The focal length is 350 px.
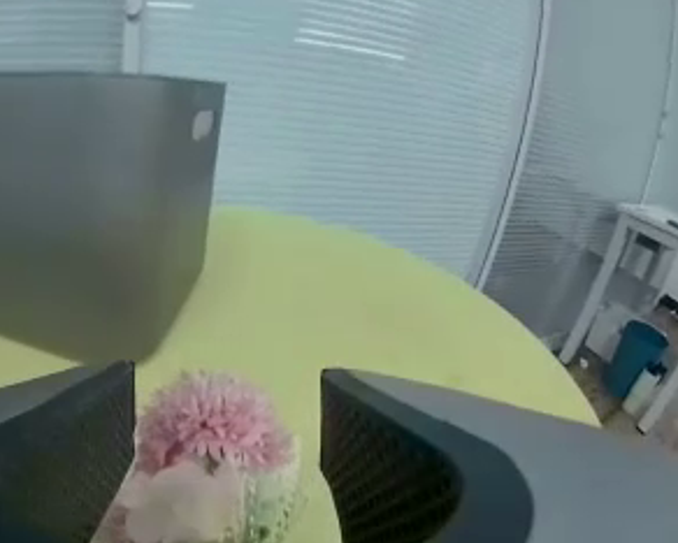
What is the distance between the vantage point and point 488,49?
2.821 feet

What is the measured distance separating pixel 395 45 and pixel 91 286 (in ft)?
2.742

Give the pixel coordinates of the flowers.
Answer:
(186, 493)

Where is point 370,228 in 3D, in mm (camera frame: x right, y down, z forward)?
(88, -115, 990)

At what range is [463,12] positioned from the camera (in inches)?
30.65

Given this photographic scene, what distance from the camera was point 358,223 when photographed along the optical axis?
3.171ft

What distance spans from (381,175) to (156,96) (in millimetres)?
800

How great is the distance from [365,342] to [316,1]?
693 millimetres

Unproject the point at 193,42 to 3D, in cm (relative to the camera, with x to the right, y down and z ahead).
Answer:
(-27.3, -46.5, 57.2)

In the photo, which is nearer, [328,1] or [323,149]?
[328,1]

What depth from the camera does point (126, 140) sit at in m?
0.165

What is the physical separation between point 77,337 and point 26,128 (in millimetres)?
175

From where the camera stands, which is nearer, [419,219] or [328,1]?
[328,1]

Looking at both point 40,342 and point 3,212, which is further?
point 40,342

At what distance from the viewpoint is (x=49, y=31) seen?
429mm

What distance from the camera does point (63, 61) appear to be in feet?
1.557

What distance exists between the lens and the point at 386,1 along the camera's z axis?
0.689 meters

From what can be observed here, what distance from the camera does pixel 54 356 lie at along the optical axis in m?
0.248
